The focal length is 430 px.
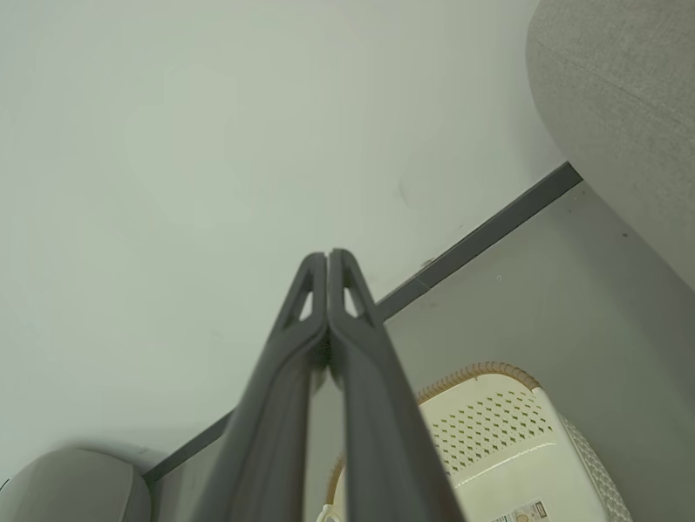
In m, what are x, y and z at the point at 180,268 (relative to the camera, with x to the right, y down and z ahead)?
(-0.282, 0.013, 0.708)

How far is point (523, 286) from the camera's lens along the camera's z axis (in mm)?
641

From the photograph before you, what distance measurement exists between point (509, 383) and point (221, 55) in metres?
0.478

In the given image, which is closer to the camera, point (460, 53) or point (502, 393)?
point (502, 393)

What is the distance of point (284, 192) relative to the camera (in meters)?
0.626

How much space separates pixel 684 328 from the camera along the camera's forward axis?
0.475m

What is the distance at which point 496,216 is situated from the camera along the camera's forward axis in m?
0.682

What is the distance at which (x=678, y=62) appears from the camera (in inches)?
8.85

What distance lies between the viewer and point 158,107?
526mm

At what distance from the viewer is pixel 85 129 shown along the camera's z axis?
53.4 centimetres

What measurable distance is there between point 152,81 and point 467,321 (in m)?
0.554

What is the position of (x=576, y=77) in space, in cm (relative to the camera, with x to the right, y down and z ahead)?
(15.6, -12.6, 30.6)

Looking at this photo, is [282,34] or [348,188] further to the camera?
[348,188]

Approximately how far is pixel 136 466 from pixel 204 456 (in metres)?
0.292

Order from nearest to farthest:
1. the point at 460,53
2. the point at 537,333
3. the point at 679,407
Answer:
the point at 679,407 < the point at 460,53 < the point at 537,333

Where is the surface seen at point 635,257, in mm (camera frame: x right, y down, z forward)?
(343, -5, 547)

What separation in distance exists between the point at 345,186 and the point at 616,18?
0.397 m

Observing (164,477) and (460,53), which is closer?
(460,53)

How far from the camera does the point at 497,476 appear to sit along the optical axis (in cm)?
53.0

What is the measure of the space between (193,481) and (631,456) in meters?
0.959

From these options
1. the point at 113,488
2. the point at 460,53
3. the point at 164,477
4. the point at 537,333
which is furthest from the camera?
the point at 164,477

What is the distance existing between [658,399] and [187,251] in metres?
0.632

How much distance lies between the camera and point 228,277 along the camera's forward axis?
0.729 metres
